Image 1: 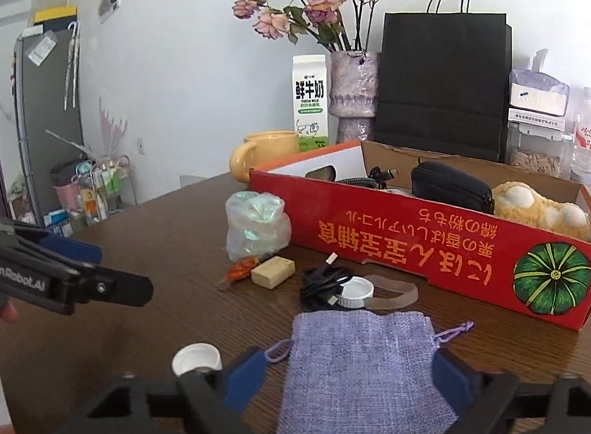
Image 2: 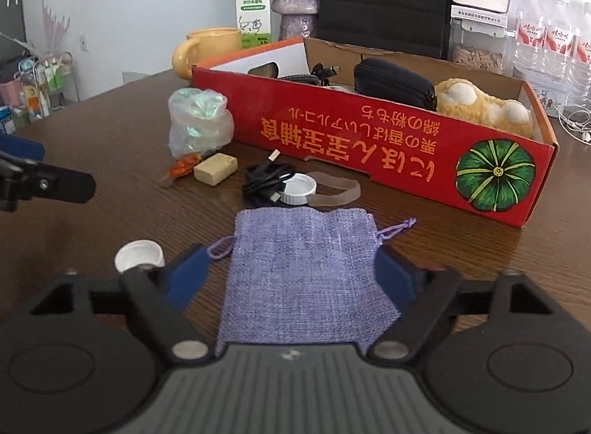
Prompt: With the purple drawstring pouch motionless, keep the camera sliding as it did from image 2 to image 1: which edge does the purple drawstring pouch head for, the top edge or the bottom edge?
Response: the bottom edge

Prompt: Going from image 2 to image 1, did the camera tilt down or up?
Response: up

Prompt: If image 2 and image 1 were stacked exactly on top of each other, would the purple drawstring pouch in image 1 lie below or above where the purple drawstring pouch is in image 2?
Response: below

